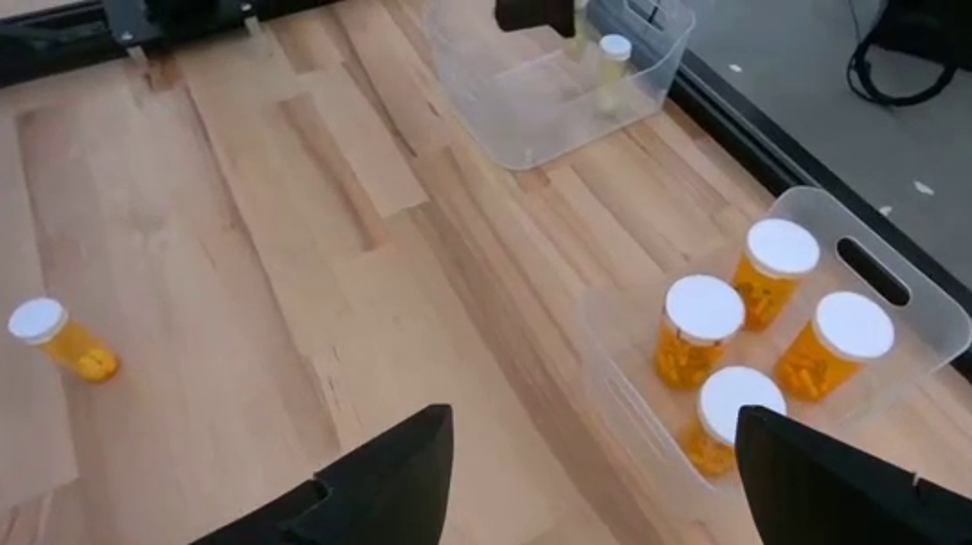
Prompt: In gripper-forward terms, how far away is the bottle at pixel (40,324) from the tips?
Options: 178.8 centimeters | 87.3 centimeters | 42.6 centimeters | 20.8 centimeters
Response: 20.8 centimeters

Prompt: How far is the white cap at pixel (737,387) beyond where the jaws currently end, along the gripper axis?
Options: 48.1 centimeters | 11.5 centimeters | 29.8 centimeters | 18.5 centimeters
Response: 18.5 centimeters

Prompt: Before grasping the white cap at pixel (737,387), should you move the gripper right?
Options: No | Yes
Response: Yes

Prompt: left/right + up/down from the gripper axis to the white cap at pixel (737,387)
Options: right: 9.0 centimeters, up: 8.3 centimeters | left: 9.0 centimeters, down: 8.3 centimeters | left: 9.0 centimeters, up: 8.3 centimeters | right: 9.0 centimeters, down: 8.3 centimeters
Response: right: 9.0 centimeters, down: 8.3 centimeters

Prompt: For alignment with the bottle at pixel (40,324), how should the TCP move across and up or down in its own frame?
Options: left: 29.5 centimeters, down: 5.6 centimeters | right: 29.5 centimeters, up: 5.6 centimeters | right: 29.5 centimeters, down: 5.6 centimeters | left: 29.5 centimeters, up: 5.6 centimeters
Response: left: 29.5 centimeters, down: 5.6 centimeters

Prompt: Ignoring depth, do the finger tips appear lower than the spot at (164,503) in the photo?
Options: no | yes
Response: no

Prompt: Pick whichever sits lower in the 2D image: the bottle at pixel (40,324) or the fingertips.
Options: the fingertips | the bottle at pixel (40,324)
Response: the fingertips

